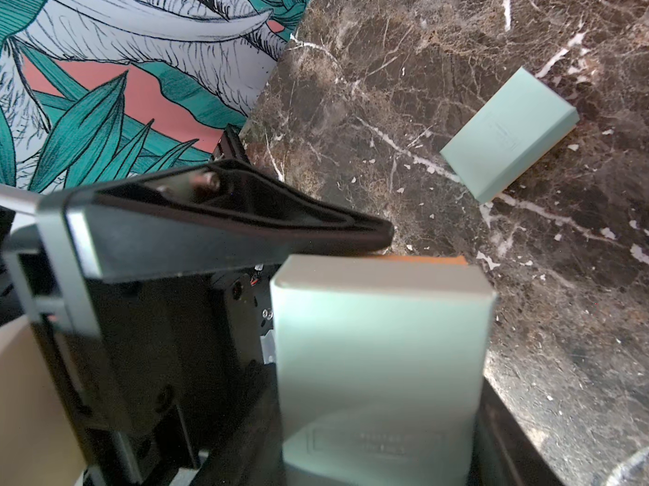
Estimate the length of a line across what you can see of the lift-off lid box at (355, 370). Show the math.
True size: about 5.0 cm
Edges: (276, 370), (483, 370)
Apparent size = 483 - 276 = 207 px
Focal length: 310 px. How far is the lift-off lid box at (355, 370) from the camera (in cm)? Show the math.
Distance = focal length * true size / apparent size = 310 * 5.0 / 207 = 7.5 cm
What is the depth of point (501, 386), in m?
0.218
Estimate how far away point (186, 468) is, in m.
0.117
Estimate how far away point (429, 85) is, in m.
0.314
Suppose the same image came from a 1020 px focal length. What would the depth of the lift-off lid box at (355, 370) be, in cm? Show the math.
Distance = focal length * true size / apparent size = 1020 * 5.0 / 207 = 24.6 cm
